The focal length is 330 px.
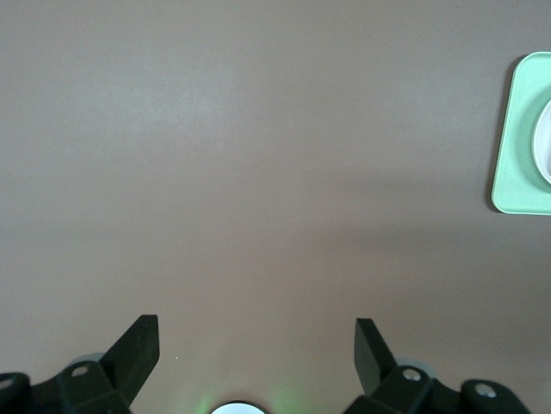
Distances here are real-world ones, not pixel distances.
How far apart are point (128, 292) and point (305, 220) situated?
1.200ft

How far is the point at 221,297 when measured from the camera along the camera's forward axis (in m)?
0.637

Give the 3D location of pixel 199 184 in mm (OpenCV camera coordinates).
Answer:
(-140, -47, 594)

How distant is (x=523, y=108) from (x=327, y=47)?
0.345m

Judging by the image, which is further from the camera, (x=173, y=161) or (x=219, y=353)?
(x=219, y=353)

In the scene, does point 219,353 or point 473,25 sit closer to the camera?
point 473,25

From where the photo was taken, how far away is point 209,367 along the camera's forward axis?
0.667 metres

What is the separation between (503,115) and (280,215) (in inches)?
16.45

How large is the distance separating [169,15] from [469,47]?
495 millimetres

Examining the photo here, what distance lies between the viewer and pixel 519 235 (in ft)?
1.980

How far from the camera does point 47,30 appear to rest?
54.7 centimetres

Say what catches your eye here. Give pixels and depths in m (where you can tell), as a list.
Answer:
- plate (544, 142)
- tray (517, 185): 0.581 m

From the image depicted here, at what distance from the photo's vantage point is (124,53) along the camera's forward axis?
21.73 inches

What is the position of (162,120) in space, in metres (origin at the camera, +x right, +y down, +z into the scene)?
(-0.200, -0.155, 0.573)

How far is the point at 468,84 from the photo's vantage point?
55.4 cm

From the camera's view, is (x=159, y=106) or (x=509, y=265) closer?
(x=159, y=106)

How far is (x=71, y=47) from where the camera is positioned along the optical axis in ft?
1.810

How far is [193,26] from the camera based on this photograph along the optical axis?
1.779 ft
